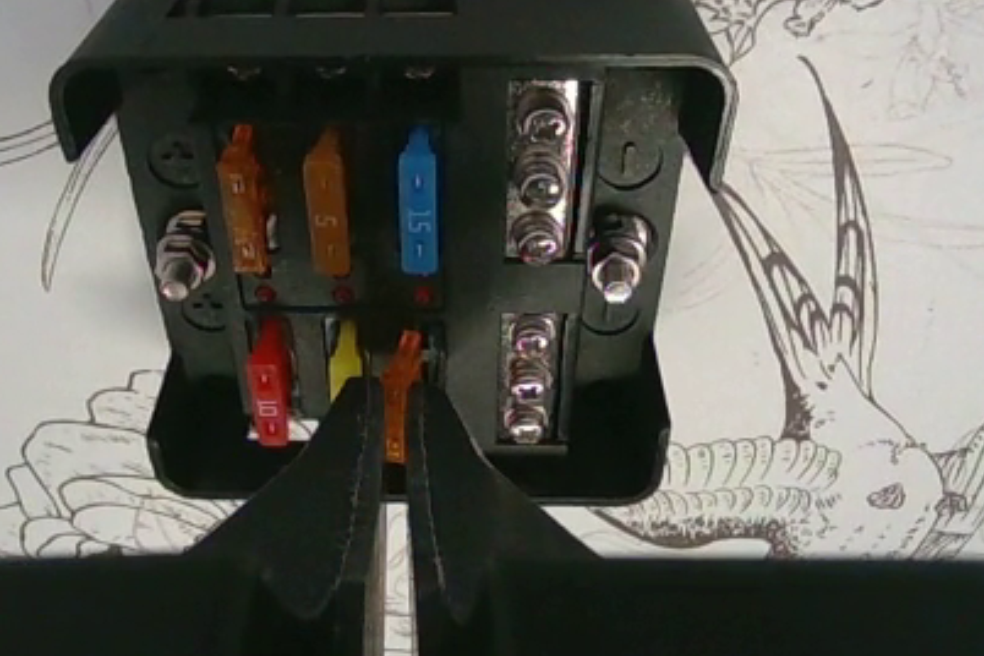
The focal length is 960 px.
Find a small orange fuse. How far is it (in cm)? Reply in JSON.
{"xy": [243, 189], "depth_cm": 13.4}
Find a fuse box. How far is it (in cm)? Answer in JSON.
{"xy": [405, 177], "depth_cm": 12.9}
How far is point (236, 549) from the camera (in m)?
0.081
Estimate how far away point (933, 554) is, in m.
0.227
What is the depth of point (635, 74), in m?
0.135
